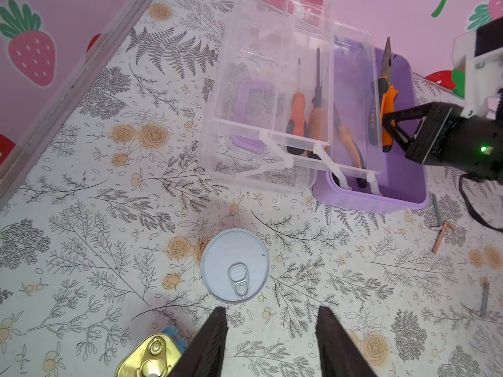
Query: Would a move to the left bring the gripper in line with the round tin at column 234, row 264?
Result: yes
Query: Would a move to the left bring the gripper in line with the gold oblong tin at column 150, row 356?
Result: yes
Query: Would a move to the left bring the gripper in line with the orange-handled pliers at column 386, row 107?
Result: no
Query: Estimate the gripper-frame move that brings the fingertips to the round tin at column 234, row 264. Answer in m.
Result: Left 0.040 m, down 0.078 m and forward 0.116 m.
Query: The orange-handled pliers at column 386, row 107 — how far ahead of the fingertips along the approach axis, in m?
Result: Roughly 0.287 m.
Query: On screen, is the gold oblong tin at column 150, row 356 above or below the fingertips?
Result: Below.
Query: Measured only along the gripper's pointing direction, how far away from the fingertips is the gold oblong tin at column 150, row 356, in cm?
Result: About 5.8 cm.
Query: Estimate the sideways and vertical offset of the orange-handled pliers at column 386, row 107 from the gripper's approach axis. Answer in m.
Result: Right 0.180 m and up 0.058 m.
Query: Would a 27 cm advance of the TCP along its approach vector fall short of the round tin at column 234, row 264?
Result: no
